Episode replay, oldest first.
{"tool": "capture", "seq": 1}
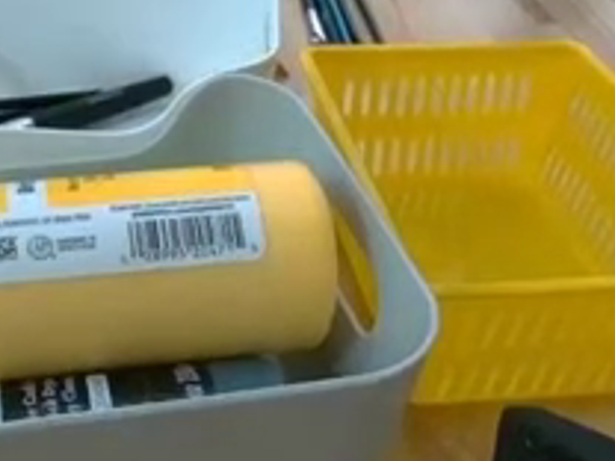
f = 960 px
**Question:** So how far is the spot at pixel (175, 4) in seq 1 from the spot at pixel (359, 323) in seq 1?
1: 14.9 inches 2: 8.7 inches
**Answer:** 2

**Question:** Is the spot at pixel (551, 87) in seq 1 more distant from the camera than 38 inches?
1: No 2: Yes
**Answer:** 1

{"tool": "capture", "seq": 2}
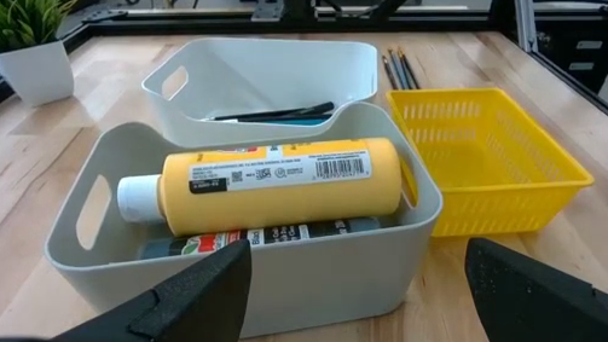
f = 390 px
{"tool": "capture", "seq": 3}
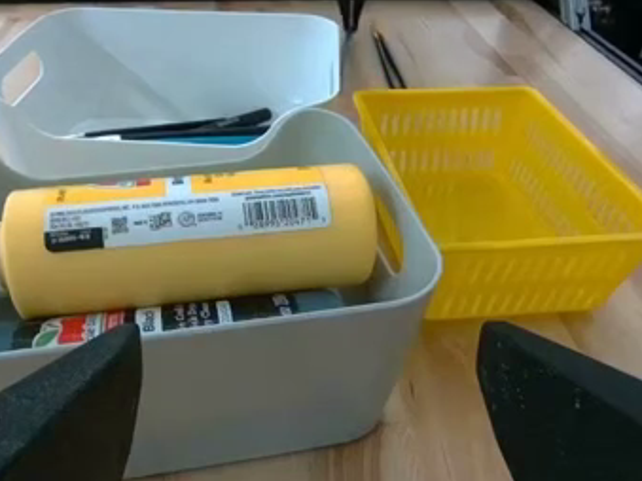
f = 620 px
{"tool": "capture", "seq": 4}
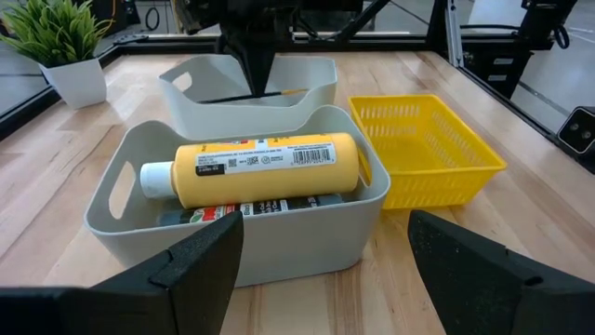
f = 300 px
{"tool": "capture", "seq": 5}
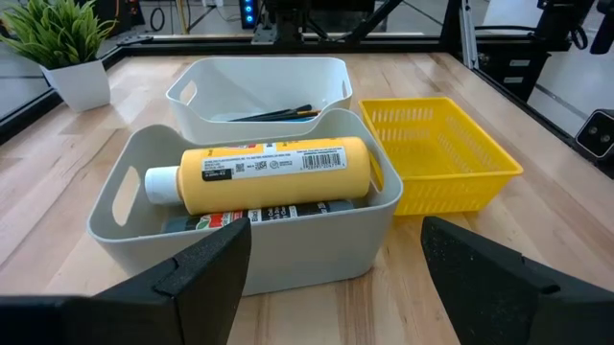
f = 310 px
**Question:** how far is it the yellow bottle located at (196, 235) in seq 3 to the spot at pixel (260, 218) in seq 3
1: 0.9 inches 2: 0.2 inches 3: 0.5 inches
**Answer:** 1

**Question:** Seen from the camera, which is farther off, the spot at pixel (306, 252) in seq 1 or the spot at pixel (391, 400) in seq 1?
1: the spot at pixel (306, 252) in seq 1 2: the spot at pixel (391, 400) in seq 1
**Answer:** 1

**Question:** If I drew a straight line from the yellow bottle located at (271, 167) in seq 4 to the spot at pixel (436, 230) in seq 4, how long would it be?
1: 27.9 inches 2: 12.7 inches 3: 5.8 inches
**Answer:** 3

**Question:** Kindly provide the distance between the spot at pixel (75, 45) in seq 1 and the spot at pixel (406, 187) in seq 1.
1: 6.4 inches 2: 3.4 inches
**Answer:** 1

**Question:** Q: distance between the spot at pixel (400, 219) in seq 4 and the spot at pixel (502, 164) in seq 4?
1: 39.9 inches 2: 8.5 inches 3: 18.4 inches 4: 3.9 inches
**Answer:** 4

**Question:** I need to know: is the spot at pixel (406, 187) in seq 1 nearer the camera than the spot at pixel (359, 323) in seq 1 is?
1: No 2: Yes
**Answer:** 1

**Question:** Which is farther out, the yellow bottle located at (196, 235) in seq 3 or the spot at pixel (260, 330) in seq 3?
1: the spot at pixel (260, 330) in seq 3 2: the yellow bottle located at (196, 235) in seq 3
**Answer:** 2

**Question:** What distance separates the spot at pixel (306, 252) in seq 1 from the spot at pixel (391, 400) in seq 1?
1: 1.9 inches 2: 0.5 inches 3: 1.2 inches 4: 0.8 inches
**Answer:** 1

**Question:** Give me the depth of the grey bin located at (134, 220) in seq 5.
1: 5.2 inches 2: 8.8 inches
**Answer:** 2

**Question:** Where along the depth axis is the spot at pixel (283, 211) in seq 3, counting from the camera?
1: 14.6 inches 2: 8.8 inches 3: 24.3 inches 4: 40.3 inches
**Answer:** 2

